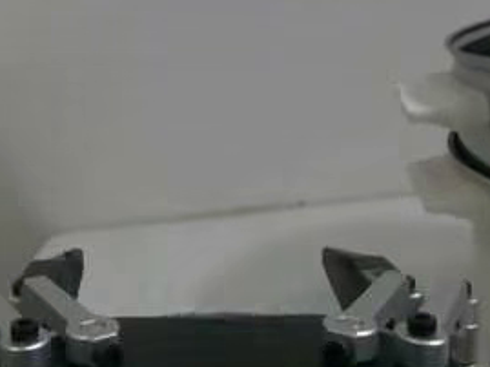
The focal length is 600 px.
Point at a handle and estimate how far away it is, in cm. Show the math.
Pixel: (445, 103)
Endpoints: (401, 102), (489, 102)
Size in pixels = 489 - 401 = 88 px
Actual size ≈ 5.0 cm
Distance = focal length × actual size / size in pixels = 600 × 5.0 / 88 = 34.1 cm
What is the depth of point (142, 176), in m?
0.756
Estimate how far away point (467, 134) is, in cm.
38.3
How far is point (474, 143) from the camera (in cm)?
37.7
